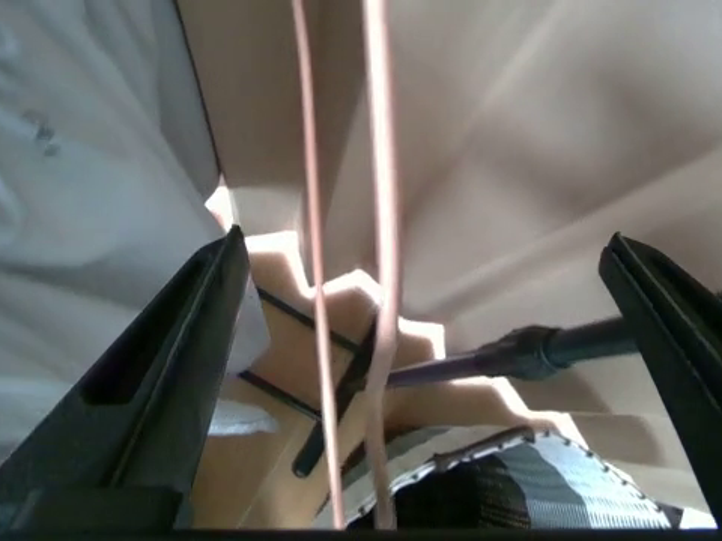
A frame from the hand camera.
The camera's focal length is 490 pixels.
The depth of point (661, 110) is 0.35 m.
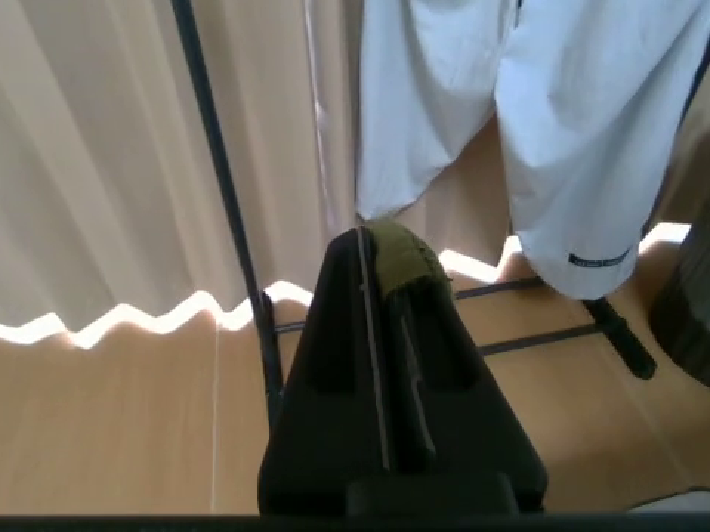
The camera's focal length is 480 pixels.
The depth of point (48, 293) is 1.05 m.
